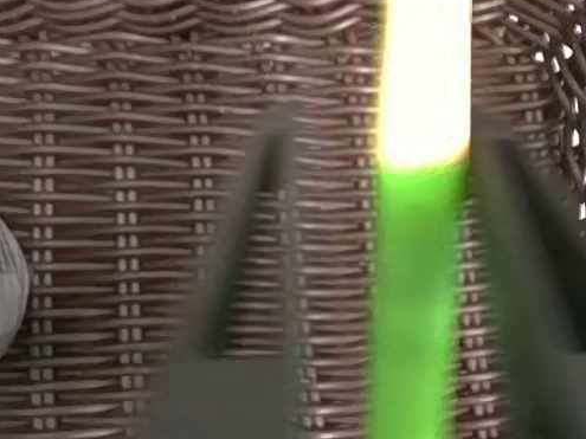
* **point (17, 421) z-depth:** 19.2 cm
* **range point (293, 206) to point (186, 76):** 4.6 cm
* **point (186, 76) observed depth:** 20.9 cm
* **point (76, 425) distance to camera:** 19.3 cm
